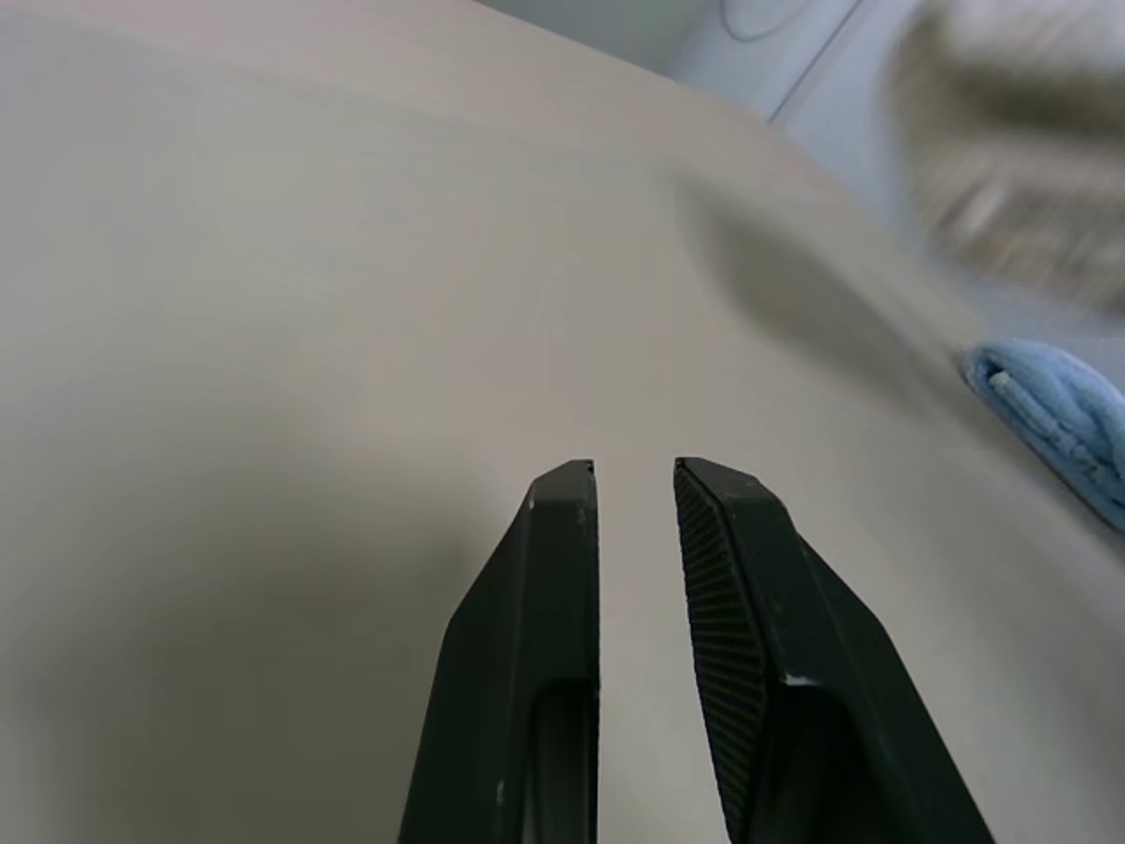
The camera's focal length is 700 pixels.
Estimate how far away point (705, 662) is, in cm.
7.6
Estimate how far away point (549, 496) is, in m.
0.08
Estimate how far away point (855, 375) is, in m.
0.35
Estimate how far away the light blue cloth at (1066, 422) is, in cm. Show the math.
Physical span ≈ 5.8 cm
Edges: (1036, 453), (1109, 381)
Span in the image = √((1109 - 1036)² + (453 - 381)²) = 103 px
Distance = focal length × physical span / span in the image = 700 × 5.8 / 103 = 39.4 cm
